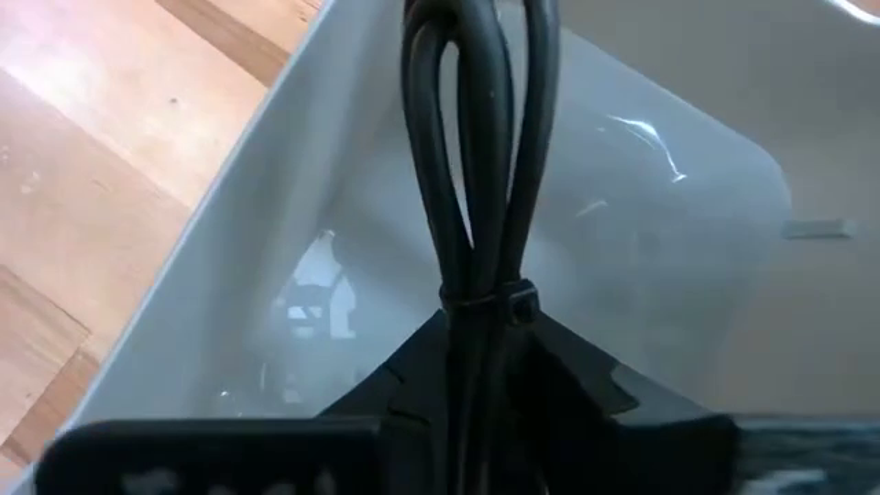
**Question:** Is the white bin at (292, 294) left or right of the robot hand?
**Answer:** left

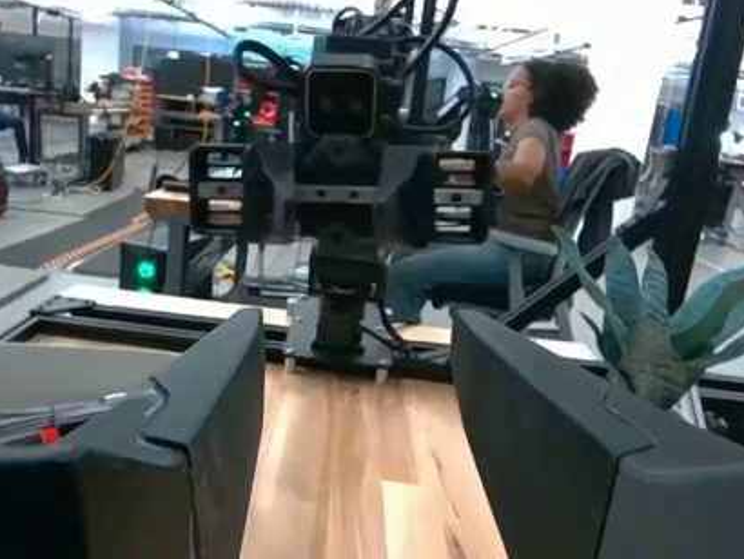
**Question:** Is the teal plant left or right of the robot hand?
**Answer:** right

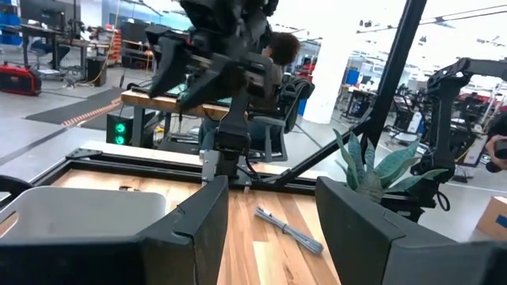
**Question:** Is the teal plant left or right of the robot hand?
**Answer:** right

